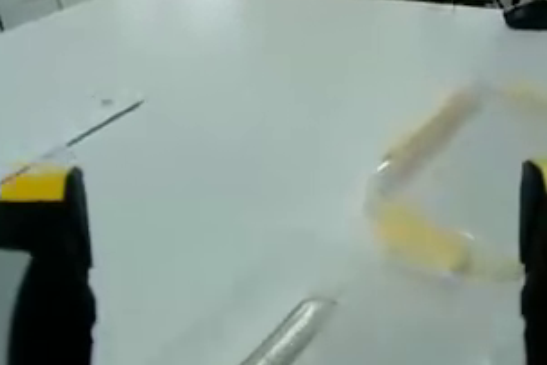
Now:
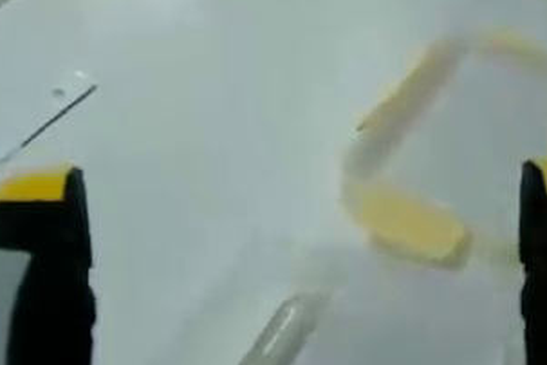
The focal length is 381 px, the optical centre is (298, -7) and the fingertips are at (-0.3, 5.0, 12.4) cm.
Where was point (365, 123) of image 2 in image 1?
[389, 155]
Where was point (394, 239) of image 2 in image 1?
[408, 255]
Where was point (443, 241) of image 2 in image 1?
[453, 258]
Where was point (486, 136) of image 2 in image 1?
[499, 173]
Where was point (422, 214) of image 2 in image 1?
[435, 235]
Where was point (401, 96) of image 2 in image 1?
[424, 133]
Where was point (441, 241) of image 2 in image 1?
[451, 258]
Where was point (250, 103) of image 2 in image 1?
[286, 130]
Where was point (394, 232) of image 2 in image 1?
[408, 248]
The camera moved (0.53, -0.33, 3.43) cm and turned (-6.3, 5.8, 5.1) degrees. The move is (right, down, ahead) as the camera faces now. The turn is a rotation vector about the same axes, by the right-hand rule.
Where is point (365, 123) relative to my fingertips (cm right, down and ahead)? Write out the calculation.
Match in image 1: (389, 155)
Lens distortion: too large to triangulate
Depth by eye ≈ 26.0 cm
Right of the camera ≈ 4.8 cm
Down from the camera ≈ 9.3 cm
From the fingertips = (right, down, depth) - fingertips = (4.8, 9.3, 26.0) - (-0.3, 5.0, 12.4) = (5.1, 4.3, 13.6) cm
Is that point where the fingertips would close? no
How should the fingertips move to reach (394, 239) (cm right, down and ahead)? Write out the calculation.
Match in image 1: (408, 255)
Lens distortion: too large to triangulate
Depth by eye ≈ 17.4 cm
Right of the camera ≈ 5.3 cm
Down from the camera ≈ 13.6 cm
From the fingertips = (right, down, depth) - fingertips = (5.3, 13.6, 17.4) - (-0.3, 5.0, 12.4) = (5.6, 8.6, 5.0) cm
Is that point where the fingertips would close? no
